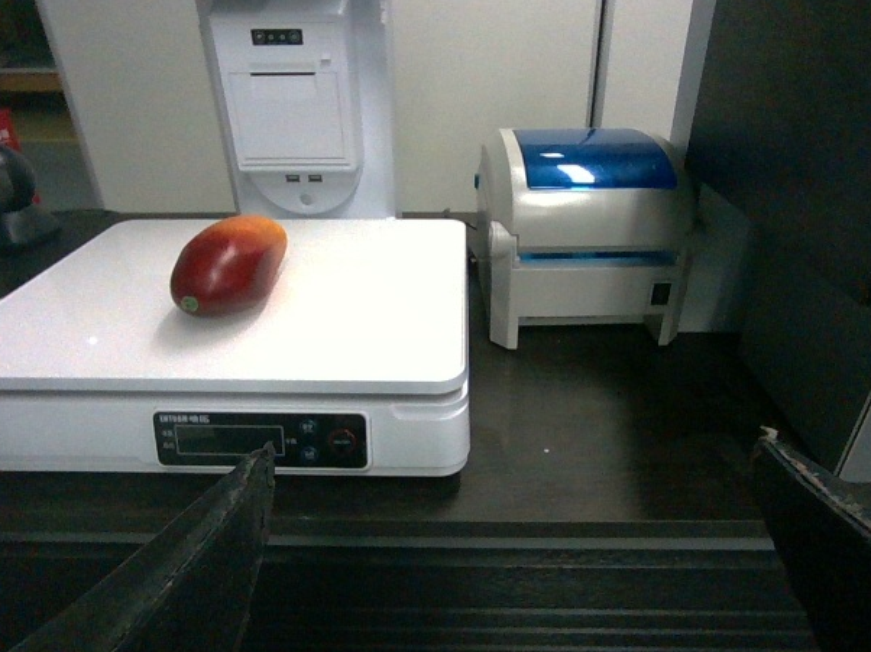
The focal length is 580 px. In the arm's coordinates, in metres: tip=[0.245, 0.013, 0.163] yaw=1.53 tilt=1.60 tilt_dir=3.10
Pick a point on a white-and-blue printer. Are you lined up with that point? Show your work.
White-and-blue printer: at (583, 208)
Spot straight below the gripper: below the picture
Offset right in the picture ≈ 0.093 m
Offset up in the picture ≈ 0.390 m
Picture right, in the arm's axes = (cos(yaw), sin(yaw)) = (cos(1.53), sin(1.53)) = (0.041, 0.999)
Picture up, in the arm's axes = (-sin(yaw), cos(yaw)) = (-0.999, 0.041)
Move = offset right × picture right + offset up × picture up = 0.093 × (0.041, 0.999) + 0.390 × (-0.999, 0.041) = (-0.386, 0.109) m
Goal = tip + move = (0.245, 0.013) + (-0.386, 0.109) = (-0.141, 0.122) m
Length of the move = √((-0.386)² + 0.109²) = 0.401 m
Lined up (within 0.02 m)? 0.401 ≥ 0.02, so no
